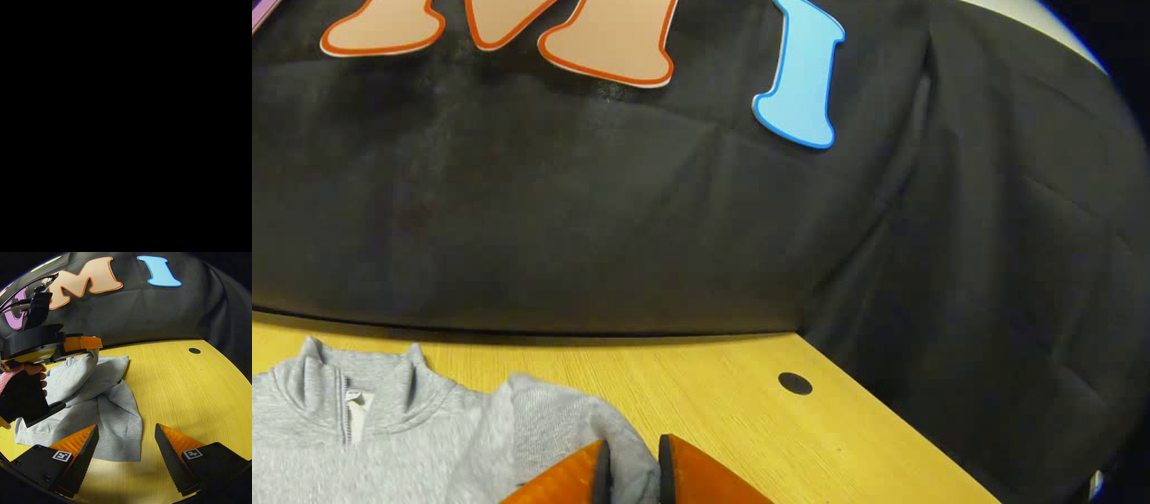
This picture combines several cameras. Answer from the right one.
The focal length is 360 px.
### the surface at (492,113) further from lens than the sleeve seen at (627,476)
Yes.

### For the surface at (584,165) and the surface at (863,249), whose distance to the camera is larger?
The surface at (863,249).

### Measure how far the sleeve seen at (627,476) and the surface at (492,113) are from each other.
Around 29.4 centimetres.

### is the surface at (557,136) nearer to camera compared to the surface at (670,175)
Yes.

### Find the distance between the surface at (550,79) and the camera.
Around 25.0 centimetres.

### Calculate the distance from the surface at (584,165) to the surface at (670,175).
Around 8.6 centimetres.

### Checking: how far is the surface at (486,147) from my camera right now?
Around 24.2 centimetres.

